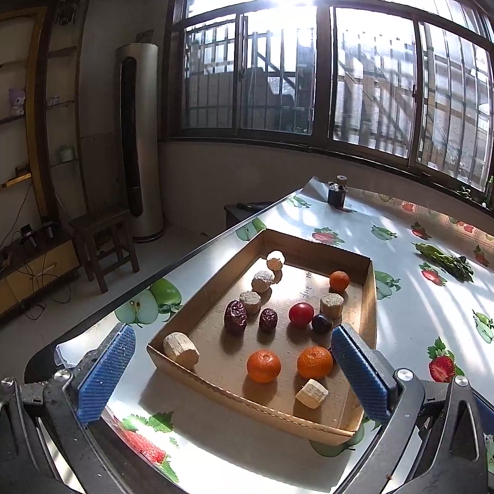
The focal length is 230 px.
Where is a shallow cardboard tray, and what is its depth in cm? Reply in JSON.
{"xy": [265, 412], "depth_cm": 14.7}
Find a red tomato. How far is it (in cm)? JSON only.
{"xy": [300, 314], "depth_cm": 25.9}
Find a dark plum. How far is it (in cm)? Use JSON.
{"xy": [321, 323], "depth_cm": 25.1}
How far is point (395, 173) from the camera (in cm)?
101.5
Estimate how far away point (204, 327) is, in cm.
26.8
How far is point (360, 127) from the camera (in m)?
1.137
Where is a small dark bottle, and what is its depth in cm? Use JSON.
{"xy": [337, 193], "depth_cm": 64.7}
